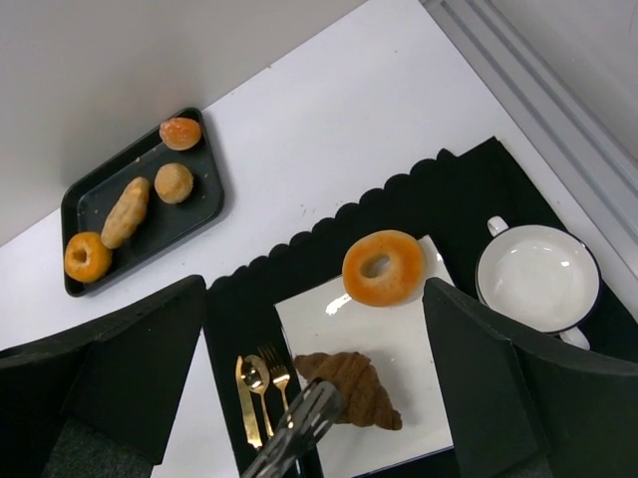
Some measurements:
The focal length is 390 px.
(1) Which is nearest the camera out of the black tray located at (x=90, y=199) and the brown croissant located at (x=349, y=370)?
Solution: The brown croissant
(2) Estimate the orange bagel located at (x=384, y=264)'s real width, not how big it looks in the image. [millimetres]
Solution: 92 millimetres
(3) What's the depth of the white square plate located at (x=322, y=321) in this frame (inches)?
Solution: 18.9 inches
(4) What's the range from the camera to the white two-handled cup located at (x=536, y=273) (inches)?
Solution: 15.5 inches
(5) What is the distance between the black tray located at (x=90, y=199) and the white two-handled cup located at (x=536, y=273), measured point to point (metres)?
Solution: 0.774 metres
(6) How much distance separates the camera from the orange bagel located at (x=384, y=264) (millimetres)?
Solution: 440 millimetres
